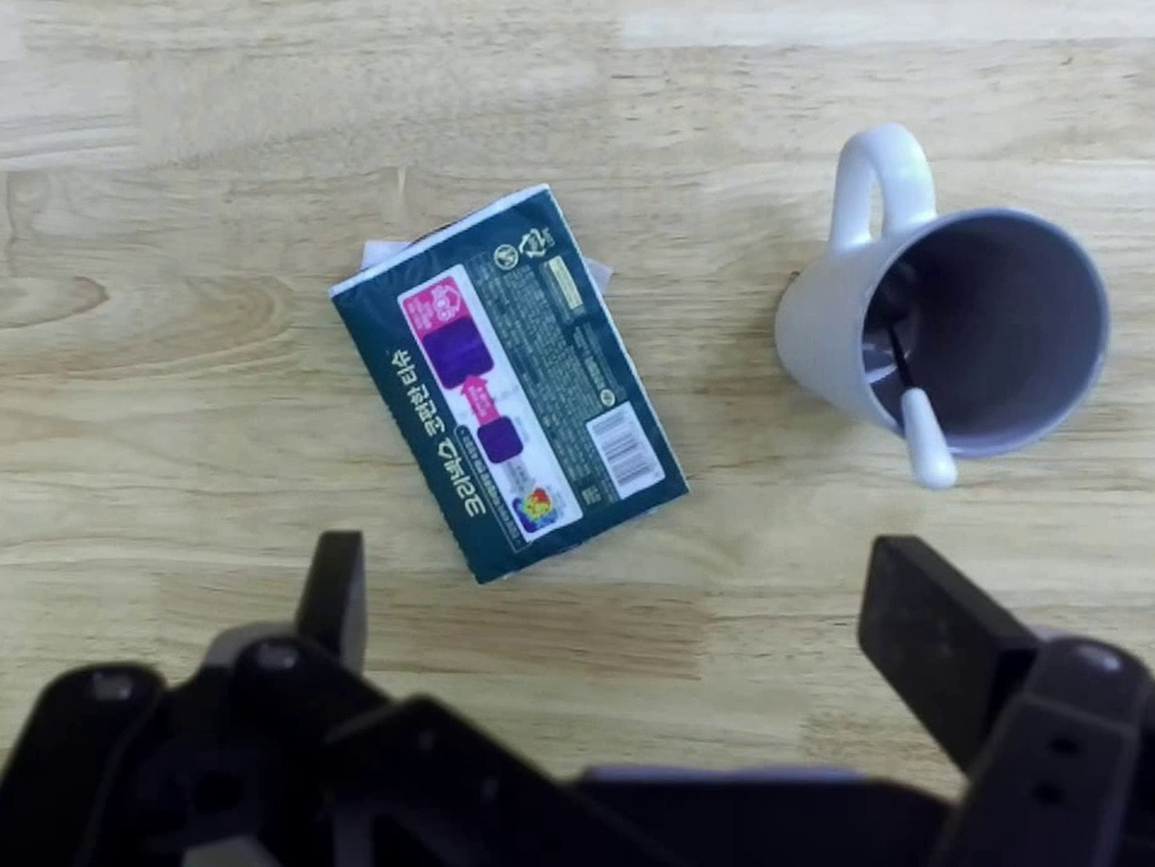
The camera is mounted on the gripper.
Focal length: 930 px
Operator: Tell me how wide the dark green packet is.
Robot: Just about 11 cm.
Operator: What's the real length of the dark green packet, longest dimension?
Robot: It's about 16 cm long.
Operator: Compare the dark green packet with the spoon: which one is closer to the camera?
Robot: Going with the spoon.
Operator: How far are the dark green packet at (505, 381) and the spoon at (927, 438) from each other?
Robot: Close to 18 cm.
